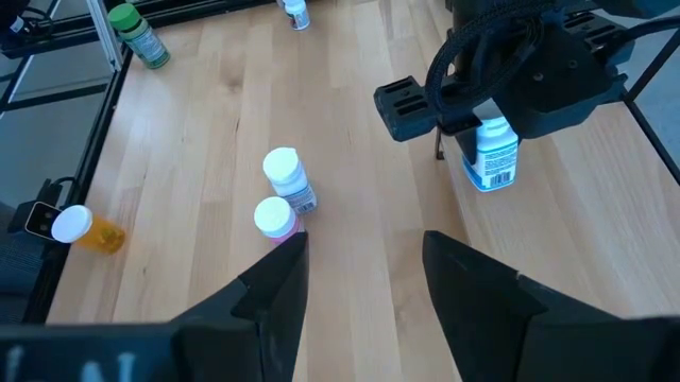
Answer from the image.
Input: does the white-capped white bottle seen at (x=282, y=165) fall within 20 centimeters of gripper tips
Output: No.
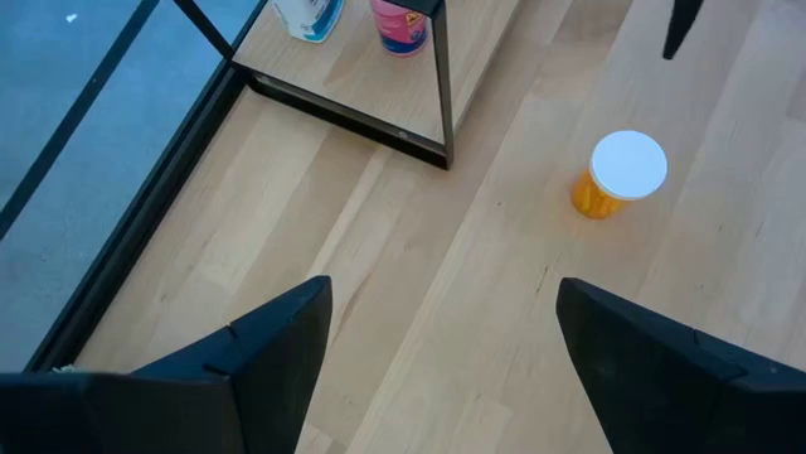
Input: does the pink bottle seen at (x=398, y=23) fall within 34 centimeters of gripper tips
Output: Yes.
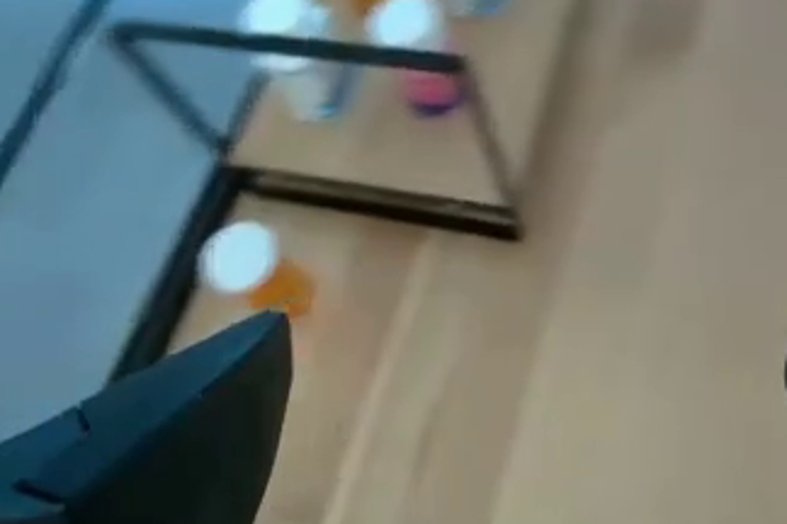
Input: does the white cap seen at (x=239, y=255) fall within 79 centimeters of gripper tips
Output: Yes.
